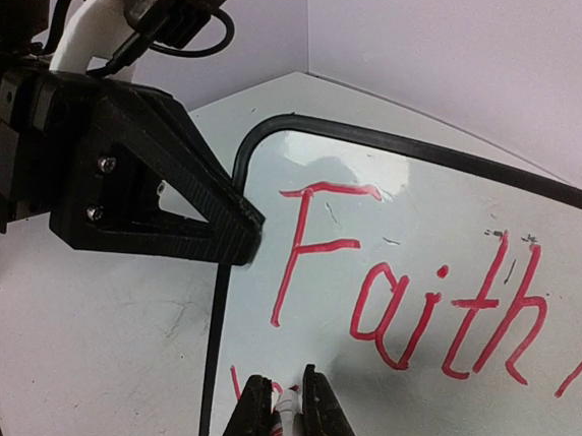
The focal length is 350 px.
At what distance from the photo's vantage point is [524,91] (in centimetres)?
43.2

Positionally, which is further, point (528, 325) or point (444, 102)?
point (444, 102)

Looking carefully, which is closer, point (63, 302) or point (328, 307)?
point (328, 307)

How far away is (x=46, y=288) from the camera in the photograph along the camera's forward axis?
1.012 feet

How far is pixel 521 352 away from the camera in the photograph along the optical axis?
0.093 m

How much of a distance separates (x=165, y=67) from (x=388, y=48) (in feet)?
1.297

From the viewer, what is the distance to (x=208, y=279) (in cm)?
32.1

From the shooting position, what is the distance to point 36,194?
113 mm

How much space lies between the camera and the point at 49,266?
0.331 m

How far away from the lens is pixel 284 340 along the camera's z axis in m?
0.127

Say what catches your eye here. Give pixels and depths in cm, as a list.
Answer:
- red marker (285, 424): 8.1 cm
- whiteboard (404, 202): 10.3 cm

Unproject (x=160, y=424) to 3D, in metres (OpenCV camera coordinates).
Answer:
(-0.097, 0.155, 0.219)

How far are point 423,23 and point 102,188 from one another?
57.3 cm

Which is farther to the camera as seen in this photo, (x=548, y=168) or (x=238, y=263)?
(x=548, y=168)

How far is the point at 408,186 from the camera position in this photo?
10.2 centimetres

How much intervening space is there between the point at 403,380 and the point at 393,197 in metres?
0.064

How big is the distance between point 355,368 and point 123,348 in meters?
0.230

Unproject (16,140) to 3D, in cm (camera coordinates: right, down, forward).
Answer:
(-9.6, -2.7, 9.5)
